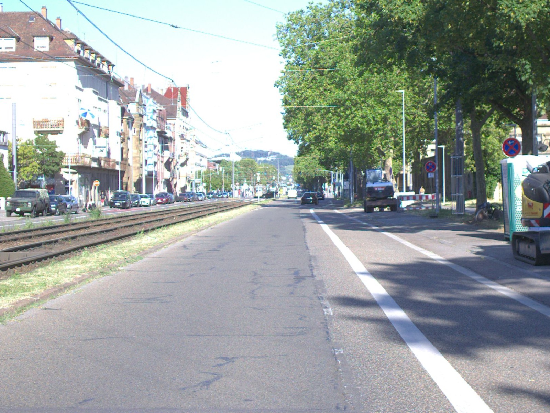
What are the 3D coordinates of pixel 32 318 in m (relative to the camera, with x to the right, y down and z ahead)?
(-2.88, 1.32, 14.04)

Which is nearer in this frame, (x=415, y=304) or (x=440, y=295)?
(x=415, y=304)

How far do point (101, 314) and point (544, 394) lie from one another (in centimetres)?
702

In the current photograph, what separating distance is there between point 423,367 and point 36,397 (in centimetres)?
341

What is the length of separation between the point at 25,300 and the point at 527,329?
6326 millimetres

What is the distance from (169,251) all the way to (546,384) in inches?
773

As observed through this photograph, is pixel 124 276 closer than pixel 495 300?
No

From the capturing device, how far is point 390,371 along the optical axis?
33.4ft

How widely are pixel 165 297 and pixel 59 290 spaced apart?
149 centimetres

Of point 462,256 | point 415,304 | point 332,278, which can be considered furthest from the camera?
point 462,256

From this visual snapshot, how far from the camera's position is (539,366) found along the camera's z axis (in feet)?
35.4

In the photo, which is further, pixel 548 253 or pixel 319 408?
pixel 548 253

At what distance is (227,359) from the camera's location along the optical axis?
10801 millimetres

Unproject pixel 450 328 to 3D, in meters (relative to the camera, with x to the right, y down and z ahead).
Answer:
(2.01, 1.38, 13.42)

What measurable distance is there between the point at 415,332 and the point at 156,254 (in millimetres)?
14133

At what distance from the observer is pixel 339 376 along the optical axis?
32.2ft

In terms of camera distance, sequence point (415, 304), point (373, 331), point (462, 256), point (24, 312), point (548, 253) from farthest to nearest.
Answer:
point (462, 256) > point (548, 253) > point (415, 304) > point (24, 312) > point (373, 331)

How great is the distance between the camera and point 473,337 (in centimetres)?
1264

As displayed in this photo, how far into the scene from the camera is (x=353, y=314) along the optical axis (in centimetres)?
1466

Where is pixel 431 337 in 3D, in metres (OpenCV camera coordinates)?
(1.68, 1.38, 12.57)

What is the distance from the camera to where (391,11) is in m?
43.9

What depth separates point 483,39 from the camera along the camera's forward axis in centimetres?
3659

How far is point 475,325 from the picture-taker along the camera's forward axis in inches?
543
